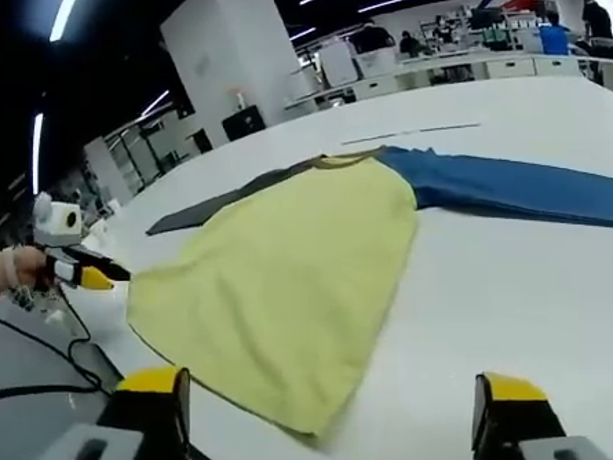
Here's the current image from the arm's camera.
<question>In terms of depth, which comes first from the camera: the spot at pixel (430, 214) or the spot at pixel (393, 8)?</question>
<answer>The spot at pixel (430, 214) is nearer the lens.</answer>
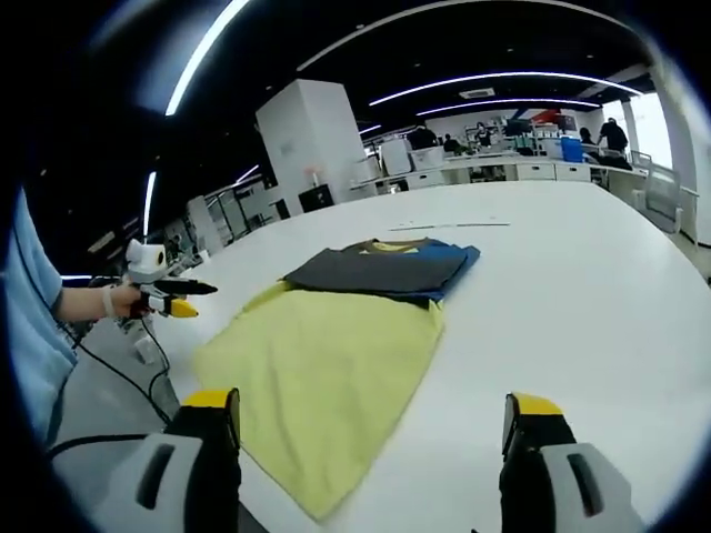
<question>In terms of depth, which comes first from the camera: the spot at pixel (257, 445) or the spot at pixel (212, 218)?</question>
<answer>The spot at pixel (257, 445) is nearer the lens.</answer>
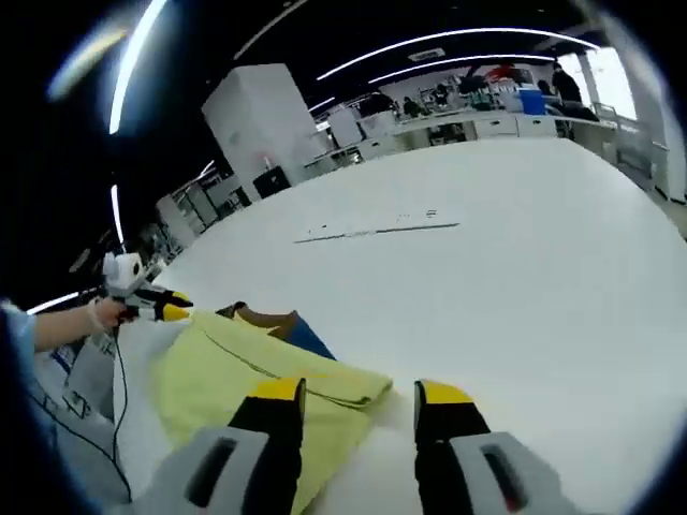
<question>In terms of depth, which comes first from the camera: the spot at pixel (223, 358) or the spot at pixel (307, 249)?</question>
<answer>The spot at pixel (223, 358) is nearer the lens.</answer>
